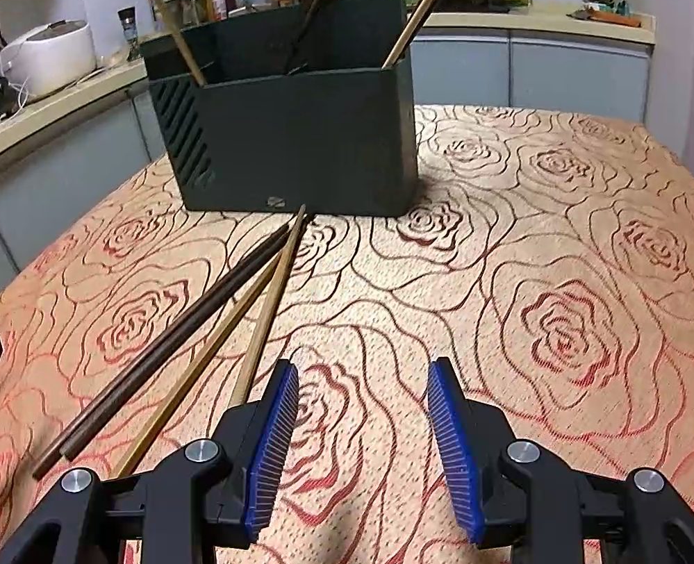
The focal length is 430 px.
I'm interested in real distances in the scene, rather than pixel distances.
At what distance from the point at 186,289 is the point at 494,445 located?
0.246m

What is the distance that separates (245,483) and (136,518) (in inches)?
0.94

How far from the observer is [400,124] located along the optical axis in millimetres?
281

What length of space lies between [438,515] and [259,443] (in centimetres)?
9.7

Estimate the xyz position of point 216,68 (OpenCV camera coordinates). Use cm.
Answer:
(-11.0, -17.6, 31.2)

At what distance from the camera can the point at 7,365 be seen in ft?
0.772

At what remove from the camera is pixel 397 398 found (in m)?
0.192

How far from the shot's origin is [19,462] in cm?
17.1

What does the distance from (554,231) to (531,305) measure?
8.6cm

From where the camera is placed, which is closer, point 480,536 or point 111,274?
point 480,536

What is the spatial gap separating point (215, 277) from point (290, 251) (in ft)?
0.183

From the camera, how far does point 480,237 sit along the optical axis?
0.285 metres

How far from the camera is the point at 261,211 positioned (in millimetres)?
355

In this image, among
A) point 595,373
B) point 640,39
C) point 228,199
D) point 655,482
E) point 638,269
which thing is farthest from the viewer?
point 640,39

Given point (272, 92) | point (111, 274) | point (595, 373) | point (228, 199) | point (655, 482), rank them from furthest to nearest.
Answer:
point (228, 199)
point (111, 274)
point (272, 92)
point (595, 373)
point (655, 482)

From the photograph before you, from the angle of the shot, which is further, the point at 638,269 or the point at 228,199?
the point at 228,199

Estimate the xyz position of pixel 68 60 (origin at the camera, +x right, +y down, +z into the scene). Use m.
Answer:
(-0.778, -0.598, 0.877)

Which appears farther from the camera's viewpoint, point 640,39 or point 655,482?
point 640,39

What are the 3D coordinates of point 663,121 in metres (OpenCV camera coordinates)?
(0.747, -0.375, 0.756)

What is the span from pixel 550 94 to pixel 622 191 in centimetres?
80.3

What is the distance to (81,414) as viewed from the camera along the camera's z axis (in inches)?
7.57

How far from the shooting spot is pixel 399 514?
0.147 metres

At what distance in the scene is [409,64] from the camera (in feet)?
0.953
